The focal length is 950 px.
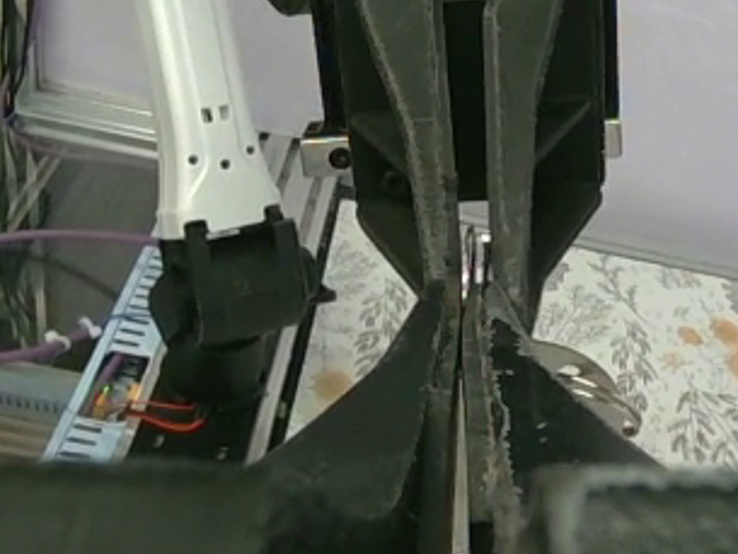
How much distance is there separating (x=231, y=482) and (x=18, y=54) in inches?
34.77

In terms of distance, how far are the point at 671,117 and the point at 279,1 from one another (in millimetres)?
563

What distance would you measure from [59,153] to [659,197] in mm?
546

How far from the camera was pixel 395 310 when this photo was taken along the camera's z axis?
2.458 ft

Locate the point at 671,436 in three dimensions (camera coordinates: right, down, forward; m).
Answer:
(0.225, 0.119, 0.699)

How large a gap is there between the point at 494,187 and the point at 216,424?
19.58 inches

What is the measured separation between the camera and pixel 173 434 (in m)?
0.630

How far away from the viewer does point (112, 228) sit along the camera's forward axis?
0.794 meters

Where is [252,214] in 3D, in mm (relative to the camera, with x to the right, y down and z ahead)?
(-68, -38, 571)

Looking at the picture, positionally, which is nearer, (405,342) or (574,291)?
(405,342)

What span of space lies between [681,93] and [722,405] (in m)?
0.274

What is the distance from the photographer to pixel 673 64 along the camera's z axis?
2.587 ft

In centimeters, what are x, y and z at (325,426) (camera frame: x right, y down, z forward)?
(-0.4, 1.4, 9.2)

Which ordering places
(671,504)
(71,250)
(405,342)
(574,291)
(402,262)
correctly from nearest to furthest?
(671,504) < (405,342) < (402,262) < (71,250) < (574,291)

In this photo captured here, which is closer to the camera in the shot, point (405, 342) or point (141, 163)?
point (405, 342)

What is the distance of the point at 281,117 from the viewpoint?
34.67 inches

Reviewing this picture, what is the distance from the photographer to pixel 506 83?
6.87 inches

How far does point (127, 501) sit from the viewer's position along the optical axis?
36 mm

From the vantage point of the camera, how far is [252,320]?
1.899 feet

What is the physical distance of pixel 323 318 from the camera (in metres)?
0.733

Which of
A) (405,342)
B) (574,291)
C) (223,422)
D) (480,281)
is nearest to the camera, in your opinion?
(405,342)

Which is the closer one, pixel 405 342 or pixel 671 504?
pixel 671 504

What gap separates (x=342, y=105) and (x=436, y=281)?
9.0 centimetres
